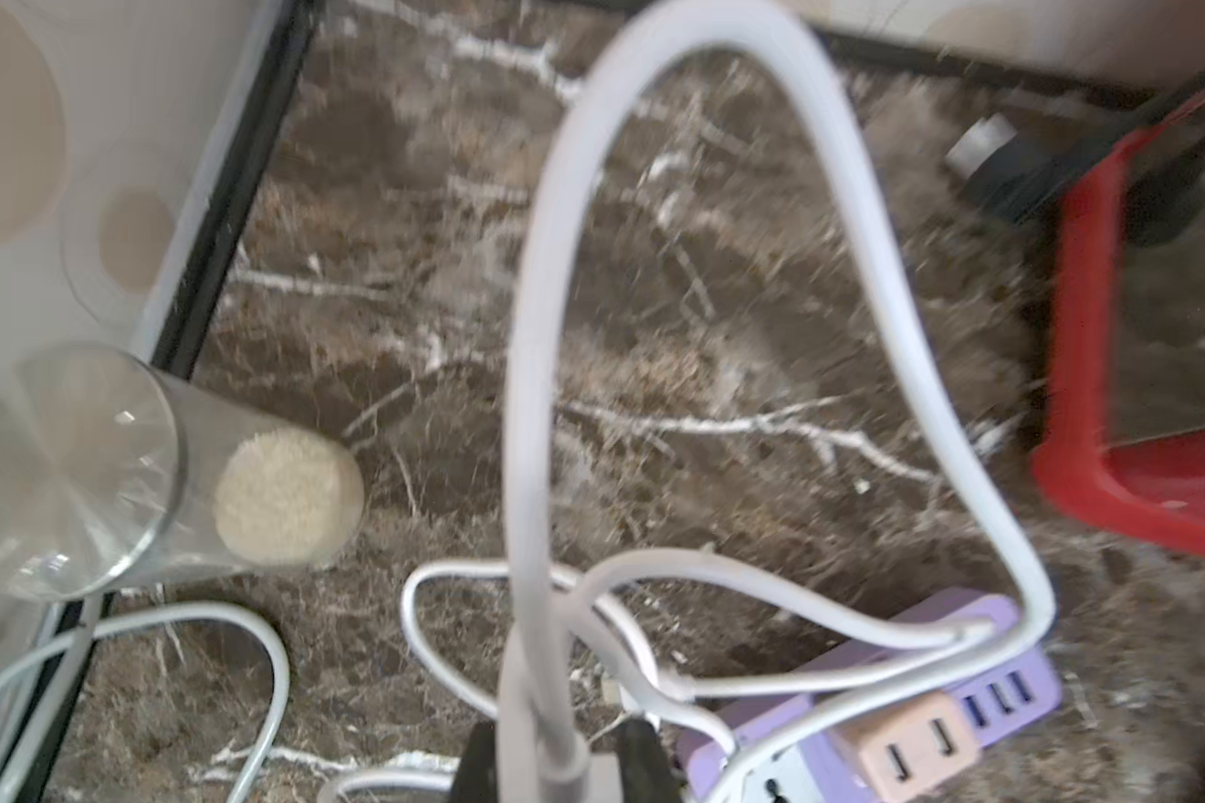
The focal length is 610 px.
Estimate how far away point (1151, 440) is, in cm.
24.4
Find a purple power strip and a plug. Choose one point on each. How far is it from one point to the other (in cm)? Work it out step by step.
Purple power strip: pixel (1007, 696), depth ≈ 25.9 cm
Plug: pixel (909, 745), depth ≈ 22.9 cm
Gap across the image ≈ 5.9 cm
Depth gap = 25.9 - 22.9 = 3.0 cm
Straight-line distance = sqrt(gap across the image^2 + depth gap^2) = sqrt(5.9^2 + 3.0^2) = 6.6 cm
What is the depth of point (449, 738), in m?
0.298
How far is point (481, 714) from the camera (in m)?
0.300
